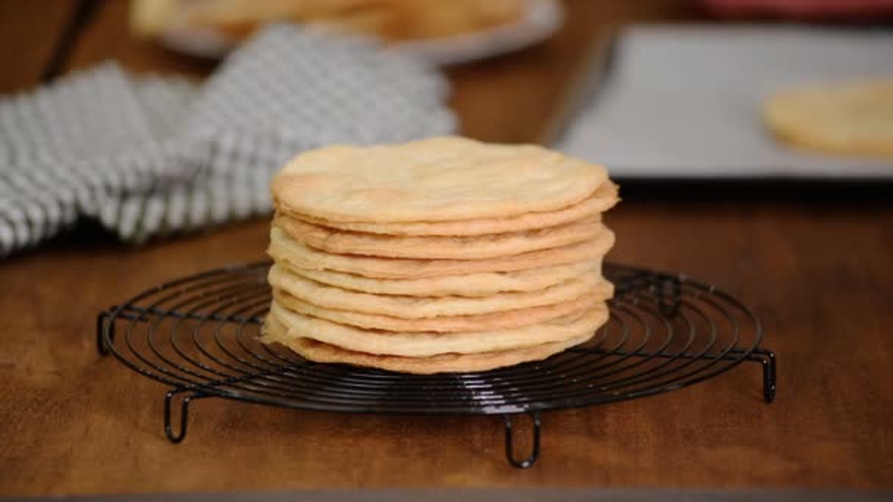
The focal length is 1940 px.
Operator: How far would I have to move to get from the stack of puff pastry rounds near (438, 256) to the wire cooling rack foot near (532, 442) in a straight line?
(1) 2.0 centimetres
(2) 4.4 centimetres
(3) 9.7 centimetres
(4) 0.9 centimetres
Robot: 3
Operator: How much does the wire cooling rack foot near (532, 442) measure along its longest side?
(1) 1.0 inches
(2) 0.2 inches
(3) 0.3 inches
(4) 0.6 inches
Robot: 1
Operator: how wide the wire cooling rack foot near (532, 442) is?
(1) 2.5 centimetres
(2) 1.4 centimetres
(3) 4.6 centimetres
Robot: 2
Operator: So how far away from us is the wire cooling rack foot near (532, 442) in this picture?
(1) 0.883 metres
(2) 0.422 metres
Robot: 1
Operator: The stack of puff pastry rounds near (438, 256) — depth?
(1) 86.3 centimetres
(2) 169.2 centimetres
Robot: 1
